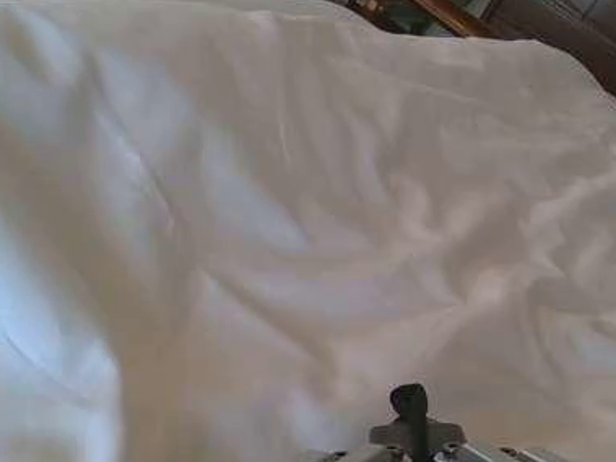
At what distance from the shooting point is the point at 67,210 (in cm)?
23.4

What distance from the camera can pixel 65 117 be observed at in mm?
255

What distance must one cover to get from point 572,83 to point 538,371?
1.049 metres

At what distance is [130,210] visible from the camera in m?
0.255

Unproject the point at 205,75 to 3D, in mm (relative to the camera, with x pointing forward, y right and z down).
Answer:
(325, -48, -74)

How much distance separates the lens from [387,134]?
0.446 meters

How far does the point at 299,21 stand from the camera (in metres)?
0.483

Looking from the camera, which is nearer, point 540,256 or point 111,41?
point 111,41

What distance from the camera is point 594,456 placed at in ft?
0.895

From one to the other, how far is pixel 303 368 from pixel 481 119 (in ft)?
1.439

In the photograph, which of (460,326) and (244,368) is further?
(460,326)

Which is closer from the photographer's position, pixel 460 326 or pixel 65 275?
pixel 65 275

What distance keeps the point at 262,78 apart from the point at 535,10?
2.802 m

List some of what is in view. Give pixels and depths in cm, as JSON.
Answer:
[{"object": "white duvet", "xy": [343, 215], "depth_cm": 34.8}]

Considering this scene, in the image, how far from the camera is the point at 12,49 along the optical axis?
10.00 inches

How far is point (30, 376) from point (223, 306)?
8.7 centimetres

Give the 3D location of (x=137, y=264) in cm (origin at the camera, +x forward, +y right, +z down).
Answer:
(24.4, -6.2, 1.3)

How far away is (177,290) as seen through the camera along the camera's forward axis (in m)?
0.251
